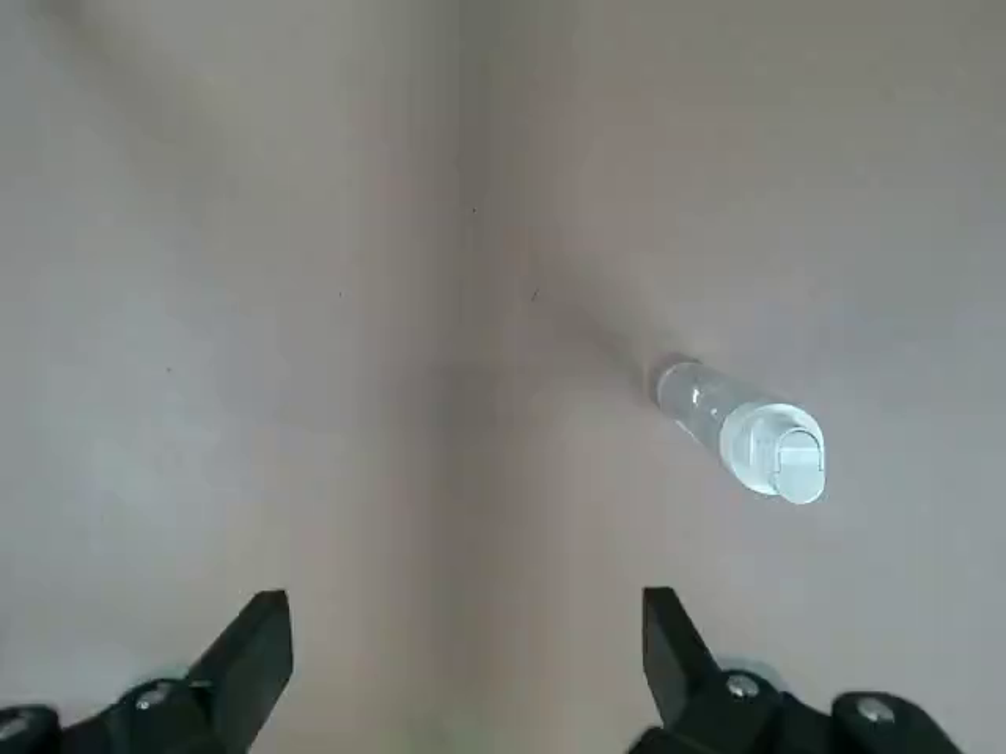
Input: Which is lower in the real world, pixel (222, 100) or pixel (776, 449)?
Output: pixel (222, 100)
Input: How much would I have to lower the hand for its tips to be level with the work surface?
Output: 17.9 inches
